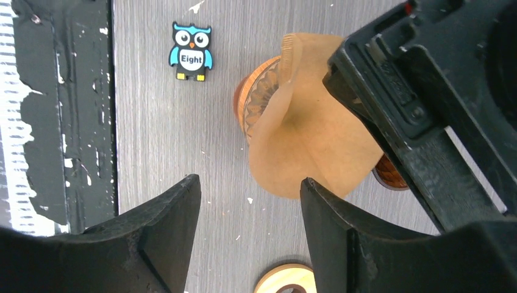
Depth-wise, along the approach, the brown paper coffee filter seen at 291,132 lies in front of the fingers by 82 mm.
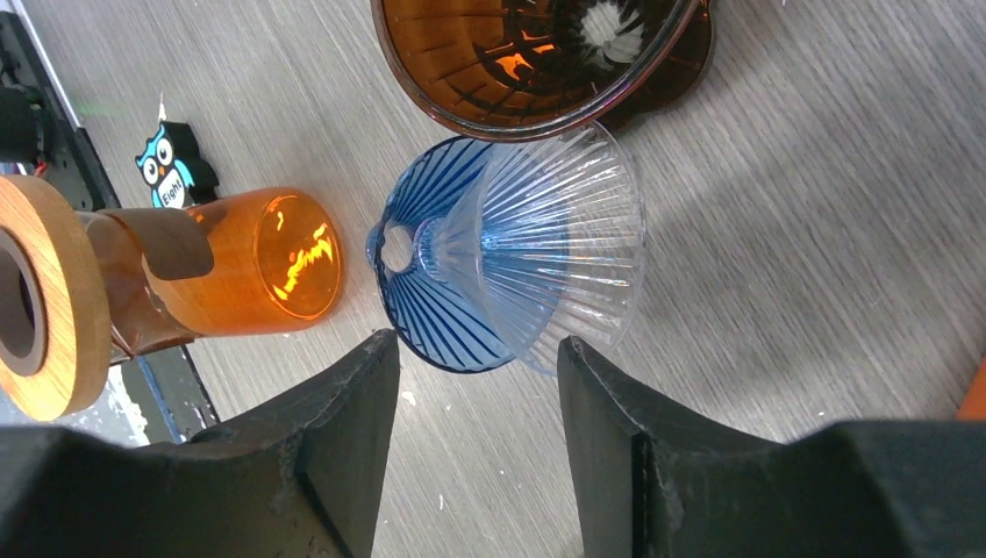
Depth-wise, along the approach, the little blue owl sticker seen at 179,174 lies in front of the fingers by 192 mm.
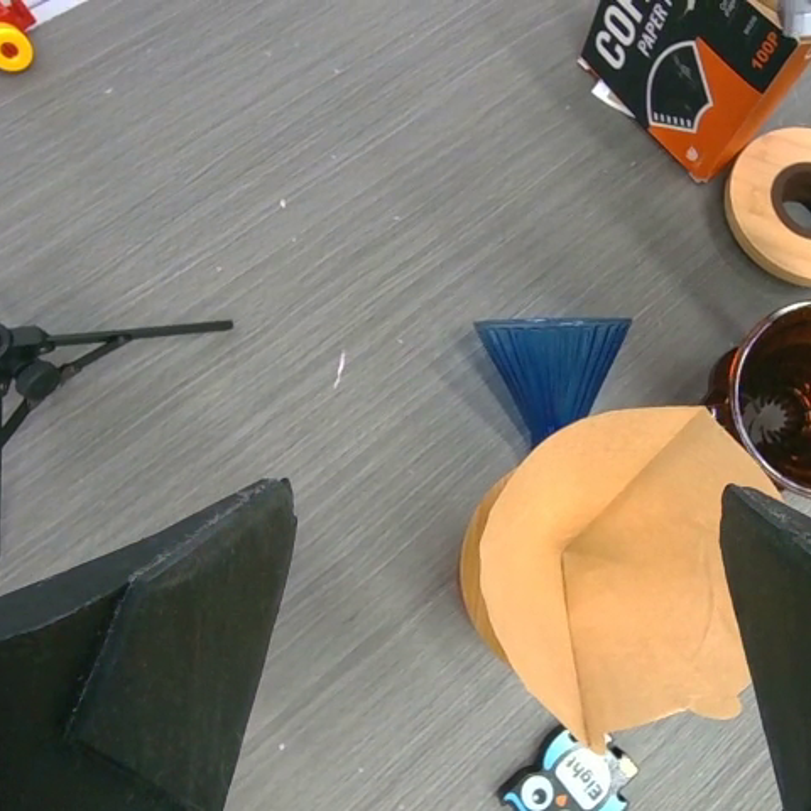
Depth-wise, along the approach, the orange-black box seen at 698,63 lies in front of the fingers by 383 mm.
